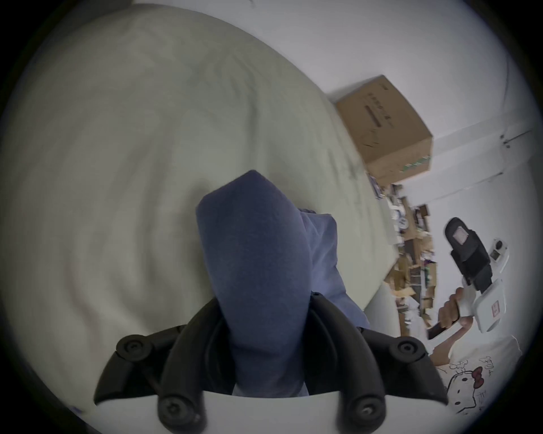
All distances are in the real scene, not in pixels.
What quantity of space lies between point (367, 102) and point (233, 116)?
45.02 inches

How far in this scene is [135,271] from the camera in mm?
86

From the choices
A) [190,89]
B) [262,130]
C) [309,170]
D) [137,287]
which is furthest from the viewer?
[309,170]

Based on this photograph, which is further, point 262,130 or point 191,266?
point 262,130

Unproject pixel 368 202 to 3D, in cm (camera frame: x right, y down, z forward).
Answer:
(39.1, -6.4, 57.7)

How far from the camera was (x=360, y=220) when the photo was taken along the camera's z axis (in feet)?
1.417

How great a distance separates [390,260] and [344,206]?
64.7 cm

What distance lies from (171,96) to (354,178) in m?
0.567

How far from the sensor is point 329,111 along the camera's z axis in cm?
67.1

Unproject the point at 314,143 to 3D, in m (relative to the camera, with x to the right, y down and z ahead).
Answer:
(0.103, -0.177, 0.351)

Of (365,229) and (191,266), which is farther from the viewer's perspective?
(365,229)

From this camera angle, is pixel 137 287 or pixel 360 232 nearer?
pixel 137 287

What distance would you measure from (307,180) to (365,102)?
108.1 cm

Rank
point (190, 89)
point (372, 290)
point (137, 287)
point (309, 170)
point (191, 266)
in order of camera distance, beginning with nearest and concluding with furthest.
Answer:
point (137, 287) → point (191, 266) → point (190, 89) → point (309, 170) → point (372, 290)

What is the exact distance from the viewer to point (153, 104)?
115 mm

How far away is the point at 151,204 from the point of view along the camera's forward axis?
0.347 feet

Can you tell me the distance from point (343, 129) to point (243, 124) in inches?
31.08

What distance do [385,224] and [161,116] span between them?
3.355 ft

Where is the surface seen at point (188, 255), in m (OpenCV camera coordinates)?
(-0.068, 0.031, 0.118)

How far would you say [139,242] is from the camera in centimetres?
9.3

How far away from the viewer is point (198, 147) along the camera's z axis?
0.147 m

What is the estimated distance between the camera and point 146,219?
0.101m

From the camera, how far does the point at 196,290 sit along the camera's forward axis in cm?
11.4
